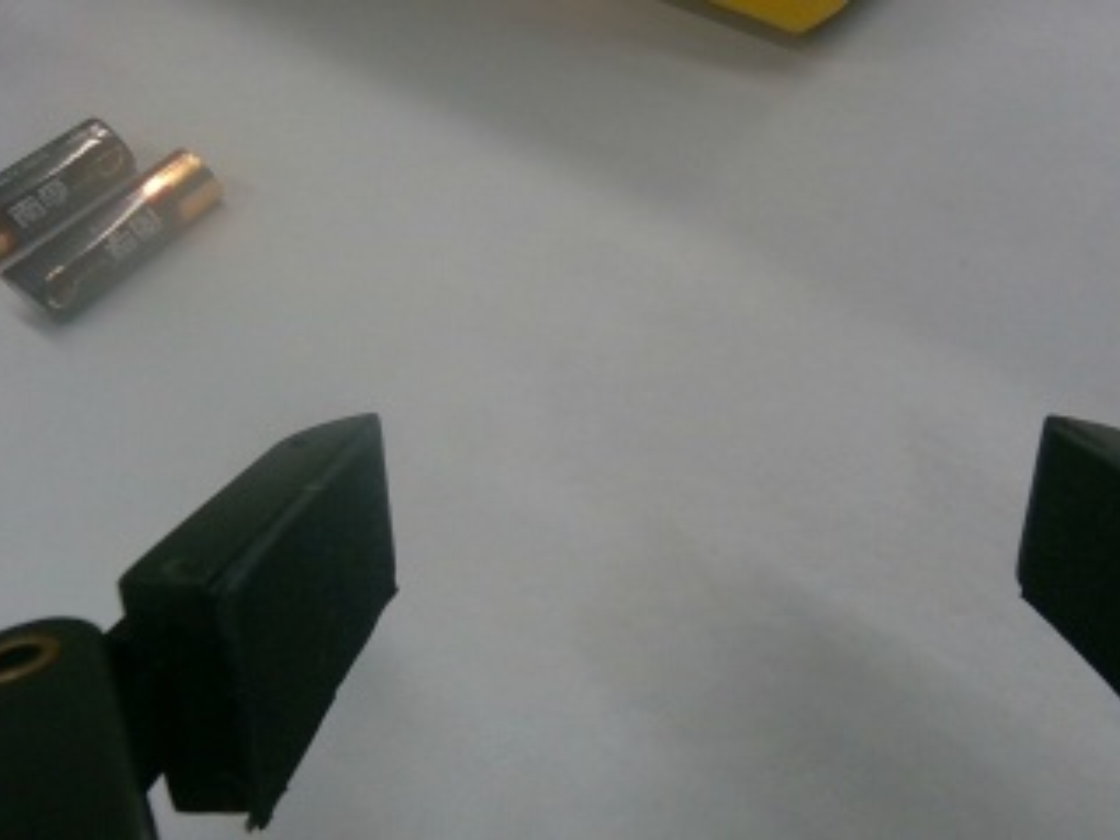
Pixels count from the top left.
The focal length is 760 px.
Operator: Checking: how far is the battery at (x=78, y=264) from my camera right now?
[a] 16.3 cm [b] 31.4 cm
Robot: a
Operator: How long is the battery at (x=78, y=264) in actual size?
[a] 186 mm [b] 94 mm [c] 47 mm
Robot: c
